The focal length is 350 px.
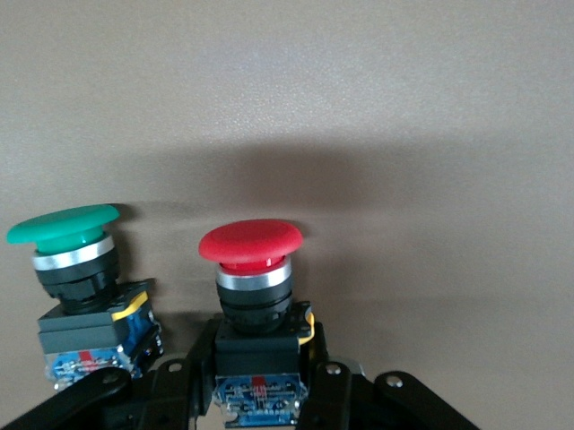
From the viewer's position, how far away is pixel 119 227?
0.16m

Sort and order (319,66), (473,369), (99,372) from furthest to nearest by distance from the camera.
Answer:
(473,369) → (319,66) → (99,372)

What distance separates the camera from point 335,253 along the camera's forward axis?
150mm

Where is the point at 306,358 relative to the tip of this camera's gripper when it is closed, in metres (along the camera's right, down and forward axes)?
(0.017, -0.005, -0.031)

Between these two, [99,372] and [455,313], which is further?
[455,313]

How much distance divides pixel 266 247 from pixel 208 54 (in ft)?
0.27

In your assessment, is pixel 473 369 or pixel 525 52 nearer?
pixel 525 52

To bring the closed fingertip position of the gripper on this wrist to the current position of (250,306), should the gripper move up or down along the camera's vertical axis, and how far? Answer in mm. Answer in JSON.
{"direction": "up", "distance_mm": 27}

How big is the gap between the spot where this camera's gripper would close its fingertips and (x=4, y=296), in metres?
0.13

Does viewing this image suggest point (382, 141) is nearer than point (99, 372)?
No

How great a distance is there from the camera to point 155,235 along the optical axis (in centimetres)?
15.5

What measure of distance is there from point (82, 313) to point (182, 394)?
6.4 cm

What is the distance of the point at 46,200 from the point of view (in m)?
0.16

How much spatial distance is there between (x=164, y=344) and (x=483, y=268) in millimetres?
149

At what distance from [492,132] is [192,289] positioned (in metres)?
0.14

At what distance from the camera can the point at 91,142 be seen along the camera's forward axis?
14.9 cm

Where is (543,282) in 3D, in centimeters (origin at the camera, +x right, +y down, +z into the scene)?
(10.7, 2.8, 14.4)

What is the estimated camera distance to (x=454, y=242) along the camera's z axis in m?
0.14

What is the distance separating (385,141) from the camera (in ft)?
0.45

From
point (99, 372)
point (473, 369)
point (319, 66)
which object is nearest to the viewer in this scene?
point (99, 372)

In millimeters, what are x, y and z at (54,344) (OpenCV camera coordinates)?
(-94, 51, 137)

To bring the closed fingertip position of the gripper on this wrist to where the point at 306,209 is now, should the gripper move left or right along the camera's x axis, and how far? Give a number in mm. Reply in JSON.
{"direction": "right", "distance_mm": 18}

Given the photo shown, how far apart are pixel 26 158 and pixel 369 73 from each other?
0.15m

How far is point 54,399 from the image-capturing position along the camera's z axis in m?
0.10

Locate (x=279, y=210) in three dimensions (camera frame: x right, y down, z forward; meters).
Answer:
(-0.004, -0.002, 0.148)

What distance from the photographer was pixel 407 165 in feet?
0.46
